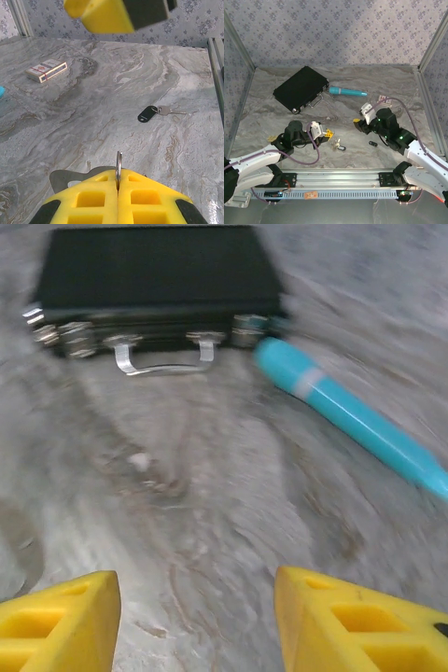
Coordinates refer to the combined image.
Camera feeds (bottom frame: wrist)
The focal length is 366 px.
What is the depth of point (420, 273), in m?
0.478
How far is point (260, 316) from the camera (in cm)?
40.8
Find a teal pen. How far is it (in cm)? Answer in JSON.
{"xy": [355, 420], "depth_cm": 35.0}
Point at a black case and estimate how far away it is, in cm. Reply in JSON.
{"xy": [160, 274], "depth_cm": 42.9}
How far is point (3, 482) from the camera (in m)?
0.327
